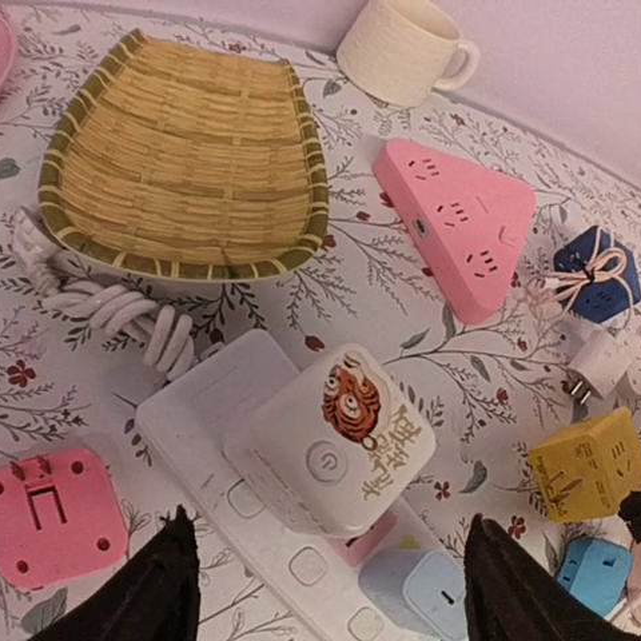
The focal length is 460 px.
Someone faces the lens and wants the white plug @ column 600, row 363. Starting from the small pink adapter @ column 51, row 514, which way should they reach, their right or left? left
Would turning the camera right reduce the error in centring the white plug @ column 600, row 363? yes
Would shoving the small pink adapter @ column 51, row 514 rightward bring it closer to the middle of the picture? yes
